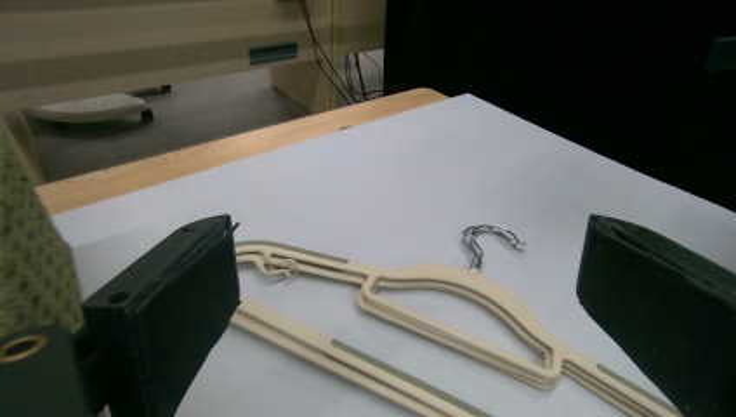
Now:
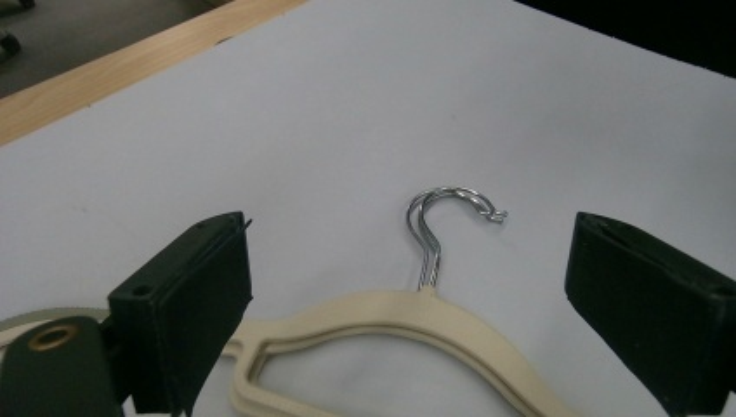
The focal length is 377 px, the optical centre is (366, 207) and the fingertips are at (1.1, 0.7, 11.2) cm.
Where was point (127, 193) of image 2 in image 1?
[295, 199]
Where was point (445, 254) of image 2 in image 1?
[485, 260]
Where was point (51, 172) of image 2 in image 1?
[250, 181]
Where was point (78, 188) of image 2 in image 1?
[267, 191]
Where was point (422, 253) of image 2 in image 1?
[471, 257]
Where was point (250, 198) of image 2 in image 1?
[368, 213]
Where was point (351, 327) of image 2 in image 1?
[429, 280]
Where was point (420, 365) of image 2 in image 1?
[469, 308]
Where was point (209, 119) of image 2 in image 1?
[341, 168]
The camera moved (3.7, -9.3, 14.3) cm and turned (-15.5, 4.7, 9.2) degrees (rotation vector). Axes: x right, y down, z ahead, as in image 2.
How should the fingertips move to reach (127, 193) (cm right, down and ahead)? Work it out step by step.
Same point in image 1: (295, 199)
Lens distortion: small
With the camera's turn undone = (295, 199) rotated by (15.5, -4.7, -9.2) degrees = (250, 108)
Parallax in x = 250 - 127 = 123 px
Pixels from centre = 250 - 366 = -116 px
Depth = (focal length * move right - pixels from centre * move ahead) / parallax = (377 * 3.7 - (-116) * 14.3) / 123 = (1394.9 - (-1658.8)) / 123 = 3053.7 / 123 = 24.8 cm
Right of the camera ~ -15.9 cm
Down from the camera ~ -0.9 cm
From the fingertips = (right, down, depth) - fingertips = (-15.9, -0.9, 24.8) - (1.1, 0.7, 11.2) = (-17.0, -1.6, 13.6) cm
Between the fingers? no
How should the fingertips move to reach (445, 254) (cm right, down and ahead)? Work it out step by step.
Same point in image 1: (485, 260)
Lens distortion: small
With the camera's turn undone = (485, 260) rotated by (15.5, -4.7, -9.2) degrees = (451, 141)
Parallax in y = 141 - 254 = -113 px
Pixels from centre = 141 - 207 = -66 px
Depth = (focal length * move down - pixels from centre * move ahead) / parallax = (377 * (-9.3) - (-66) * 14.3) / (-113) = (-3506.1 - (-943.8)) / (-113) = -2562.3 / (-113) = 22.7 cm
Right of the camera = (x - centre x) * depth / focal length = (445 - 366) * 22.7 / 377 = 4.8 cm
Down from the camera = (y - centre y) * depth / focal length = (254 - 207) * 22.7 / 377 = 2.8 cm
From the fingertips = (right, down, depth) - fingertips = (4.8, 2.8, 22.7) - (1.1, 0.7, 11.2) = (3.7, 2.1, 11.5) cm
Between the fingers? no
